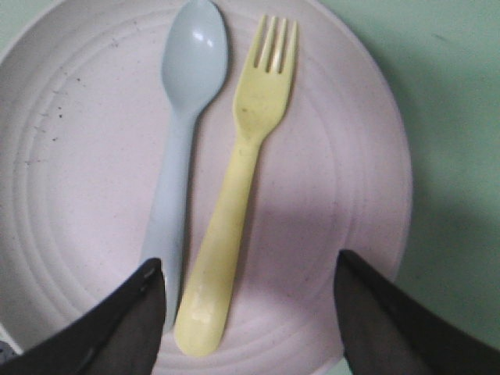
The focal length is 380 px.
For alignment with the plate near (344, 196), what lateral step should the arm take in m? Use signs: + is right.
0.042
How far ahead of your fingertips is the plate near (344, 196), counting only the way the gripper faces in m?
0.069
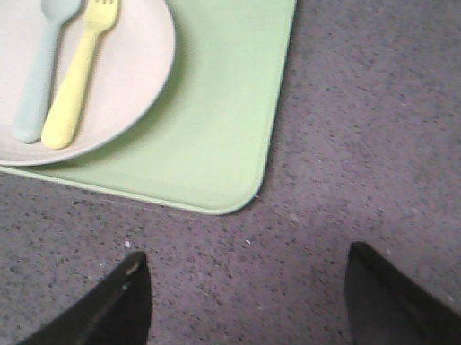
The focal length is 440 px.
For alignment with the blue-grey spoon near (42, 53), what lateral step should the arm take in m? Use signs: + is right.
-0.165
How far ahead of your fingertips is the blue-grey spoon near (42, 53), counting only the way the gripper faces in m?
0.258
